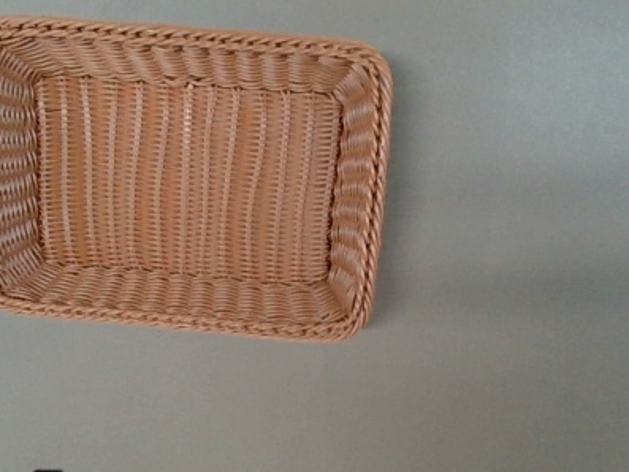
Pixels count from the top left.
viewer distance to the brown basket located at (171, 34) ... 49 cm
the brown basket located at (171, 34) to point (241, 289) dist ... 22 cm
camera range to point (241, 289) ... 56 cm
